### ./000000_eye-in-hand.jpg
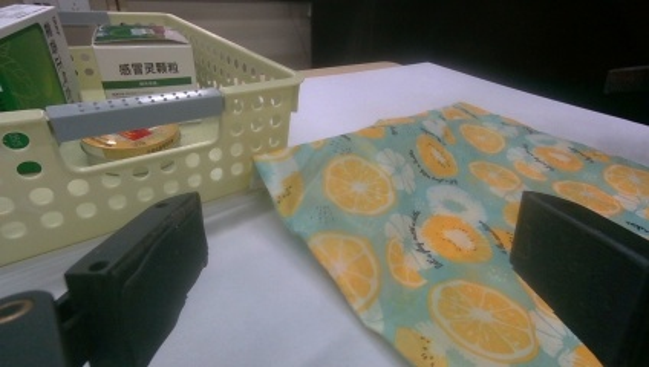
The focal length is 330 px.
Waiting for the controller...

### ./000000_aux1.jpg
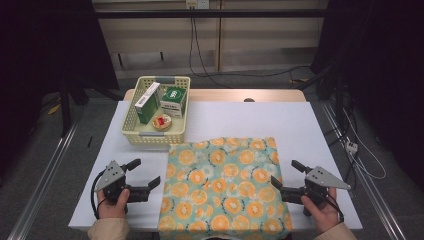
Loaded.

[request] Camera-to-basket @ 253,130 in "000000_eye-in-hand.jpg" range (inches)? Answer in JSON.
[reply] {"value_in": 8.9}
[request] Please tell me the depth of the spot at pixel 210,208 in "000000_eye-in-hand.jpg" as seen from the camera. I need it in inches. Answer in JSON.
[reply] {"value_in": 9.1}
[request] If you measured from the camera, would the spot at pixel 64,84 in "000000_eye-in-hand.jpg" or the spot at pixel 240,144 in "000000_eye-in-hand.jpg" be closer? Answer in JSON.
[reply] {"value": "spot at pixel 240,144 in \"000000_eye-in-hand.jpg\""}
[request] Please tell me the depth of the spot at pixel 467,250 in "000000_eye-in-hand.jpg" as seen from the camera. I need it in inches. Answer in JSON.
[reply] {"value_in": 8.7}
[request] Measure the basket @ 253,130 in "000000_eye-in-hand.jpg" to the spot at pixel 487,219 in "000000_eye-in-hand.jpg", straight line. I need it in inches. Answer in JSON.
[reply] {"value_in": 7.3}
